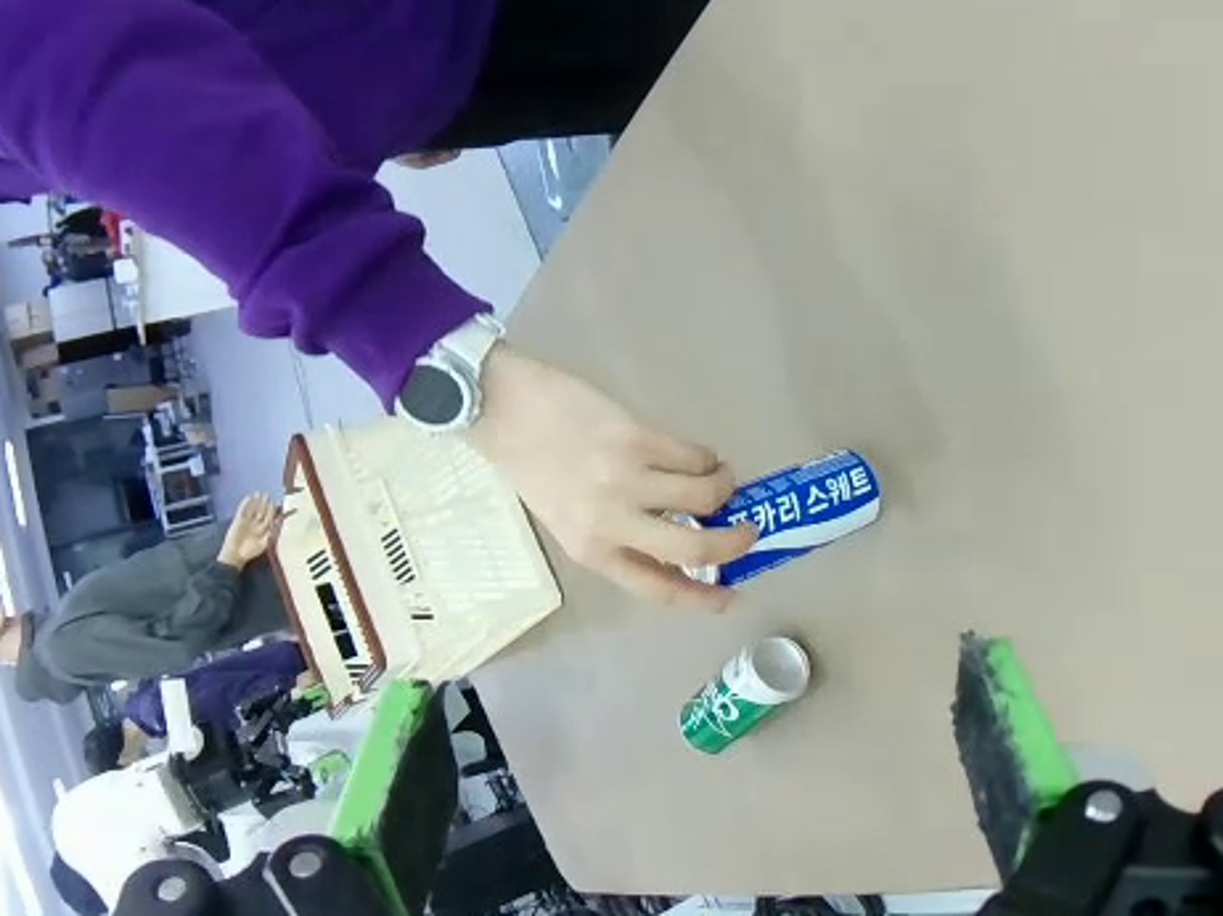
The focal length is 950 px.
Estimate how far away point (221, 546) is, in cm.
187.2
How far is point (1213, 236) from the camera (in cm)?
37.9
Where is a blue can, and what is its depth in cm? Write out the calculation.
Location: (808, 506)
Endpoints: (763, 480), (796, 555)
Size in pixels = √((796 - 763)² + (555 - 480)²) = 82 px
True size ≈ 4.7 cm
Depth = focal length × true size / size in pixels = 950 × 4.7 / 82 = 54.5 cm
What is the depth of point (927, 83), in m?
0.481
